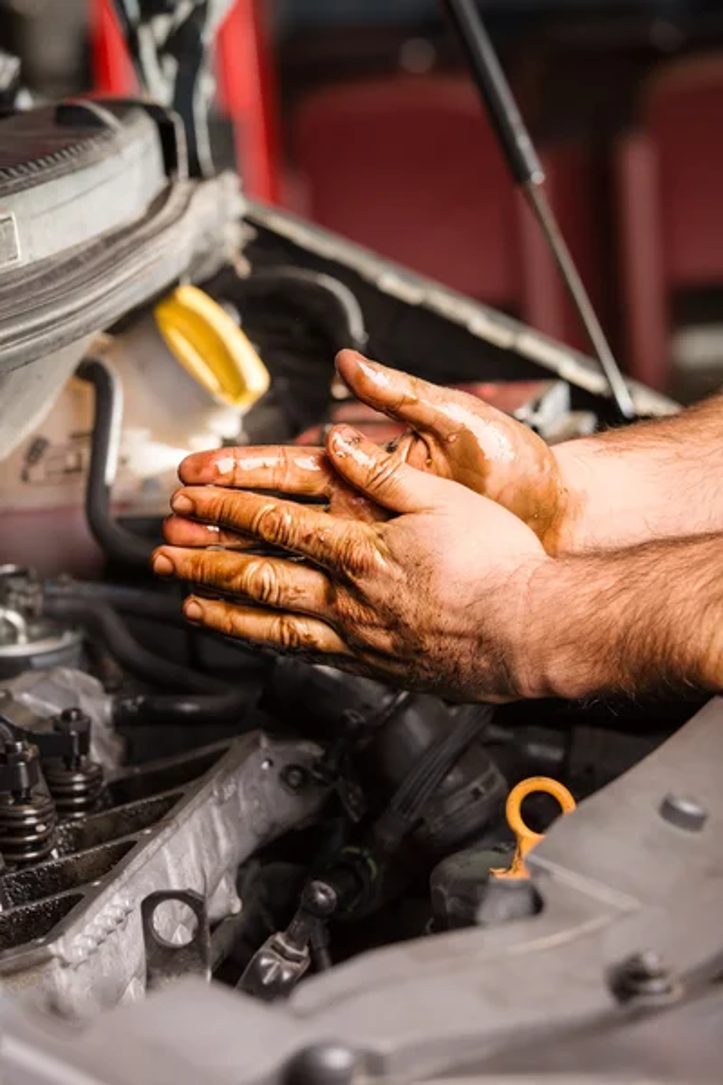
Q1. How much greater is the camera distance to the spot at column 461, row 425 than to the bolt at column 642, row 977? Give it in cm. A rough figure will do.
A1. The front-to-back separation from the bolt at column 642, row 977 back to the spot at column 461, row 425 is 27 centimeters.

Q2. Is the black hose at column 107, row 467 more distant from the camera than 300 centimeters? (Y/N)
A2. N

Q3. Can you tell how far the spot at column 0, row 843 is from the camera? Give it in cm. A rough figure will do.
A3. Relative to the camera, the spot at column 0, row 843 sits at a depth of 117 centimeters.

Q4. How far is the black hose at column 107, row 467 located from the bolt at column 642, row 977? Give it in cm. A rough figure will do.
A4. The actual distance between the black hose at column 107, row 467 and the bolt at column 642, row 977 is close to 57 centimeters.

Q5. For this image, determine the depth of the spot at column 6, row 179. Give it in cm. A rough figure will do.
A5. The scene depth at the spot at column 6, row 179 is 123 centimeters.

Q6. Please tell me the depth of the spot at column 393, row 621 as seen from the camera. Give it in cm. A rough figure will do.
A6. The depth of the spot at column 393, row 621 is 116 centimeters.

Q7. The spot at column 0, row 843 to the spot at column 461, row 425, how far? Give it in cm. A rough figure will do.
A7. The estimated distance from the spot at column 461, row 425 to the spot at column 0, row 843 is 31 centimeters.

